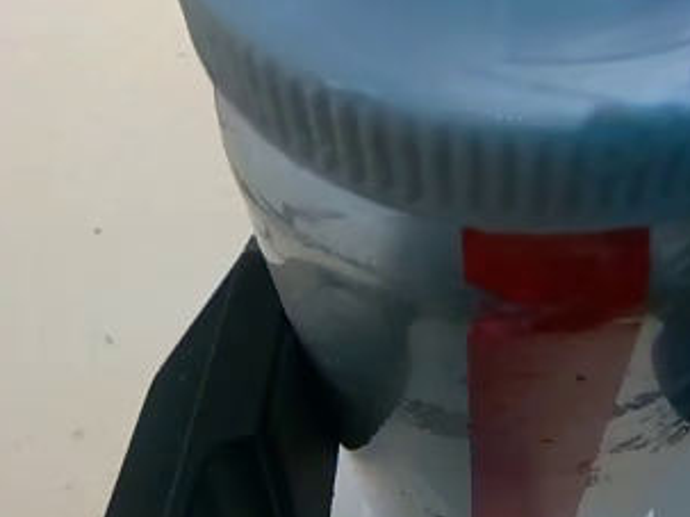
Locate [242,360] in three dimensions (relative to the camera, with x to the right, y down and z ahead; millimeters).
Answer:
(-10, 10, 90)

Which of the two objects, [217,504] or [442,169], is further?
[217,504]

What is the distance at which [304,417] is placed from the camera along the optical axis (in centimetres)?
9.4

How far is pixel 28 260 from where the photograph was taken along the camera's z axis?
0.271 m

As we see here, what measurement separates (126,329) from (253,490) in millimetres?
178

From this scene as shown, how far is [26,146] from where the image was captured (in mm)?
296

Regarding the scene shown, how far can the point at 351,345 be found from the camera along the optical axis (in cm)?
8.2

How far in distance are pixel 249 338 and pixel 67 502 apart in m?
0.155

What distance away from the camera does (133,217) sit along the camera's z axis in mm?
279

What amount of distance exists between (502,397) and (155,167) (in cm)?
22.8

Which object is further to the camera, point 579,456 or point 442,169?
point 579,456

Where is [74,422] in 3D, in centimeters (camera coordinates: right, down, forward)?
(-6.8, 4.1, 24.0)

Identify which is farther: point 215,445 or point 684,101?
point 215,445

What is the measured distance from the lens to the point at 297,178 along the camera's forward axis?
67 mm

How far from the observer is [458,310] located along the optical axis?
69 mm

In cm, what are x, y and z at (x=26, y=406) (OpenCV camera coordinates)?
(-8.1, 3.7, 24.4)

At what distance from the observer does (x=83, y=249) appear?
27.3 centimetres

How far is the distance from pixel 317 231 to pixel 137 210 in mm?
219

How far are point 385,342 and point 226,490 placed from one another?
0.020m

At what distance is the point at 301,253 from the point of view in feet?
0.250
